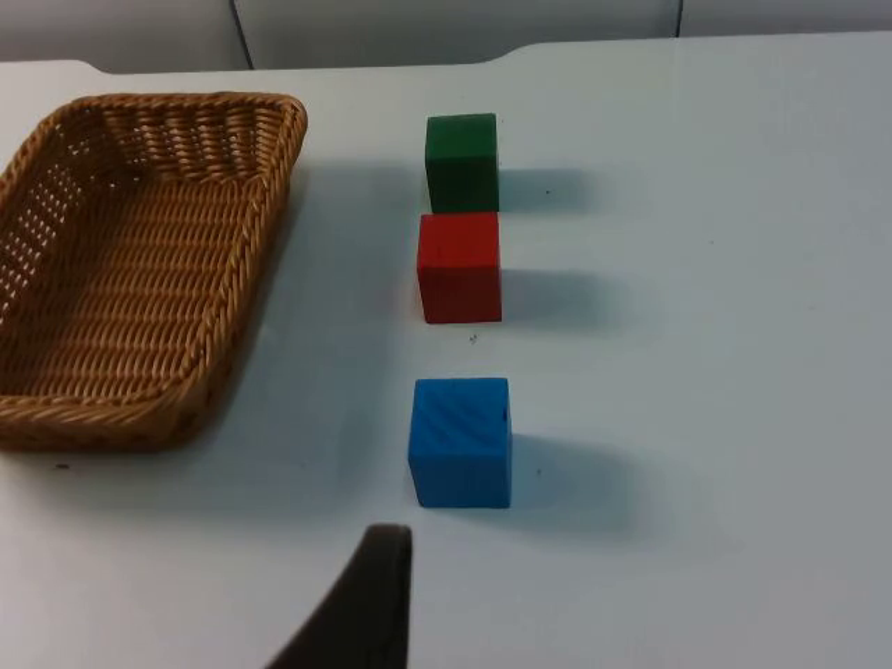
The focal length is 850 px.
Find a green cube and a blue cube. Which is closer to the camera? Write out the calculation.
Green cube: pixel (460, 163), depth ~ 56.6 cm
Blue cube: pixel (460, 441), depth ~ 41.8 cm
Compare the depths: 41.8 < 56.6
Answer: blue cube
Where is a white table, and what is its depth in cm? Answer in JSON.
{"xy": [725, 350], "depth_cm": 51.0}
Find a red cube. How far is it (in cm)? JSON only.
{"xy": [460, 266], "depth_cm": 50.2}
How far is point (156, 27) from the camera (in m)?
0.833
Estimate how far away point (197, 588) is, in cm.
43.7
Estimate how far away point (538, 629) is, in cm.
40.6
